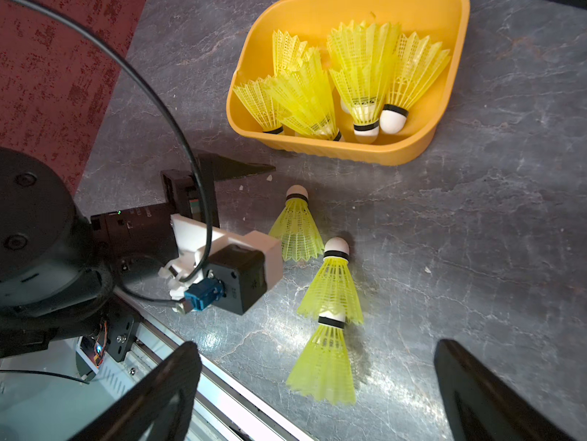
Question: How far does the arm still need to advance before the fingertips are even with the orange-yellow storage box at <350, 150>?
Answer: 163mm.

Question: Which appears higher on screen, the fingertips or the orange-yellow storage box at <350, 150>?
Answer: The orange-yellow storage box at <350, 150>.

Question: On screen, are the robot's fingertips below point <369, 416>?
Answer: No.

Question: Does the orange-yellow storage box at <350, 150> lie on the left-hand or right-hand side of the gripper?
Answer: Right.

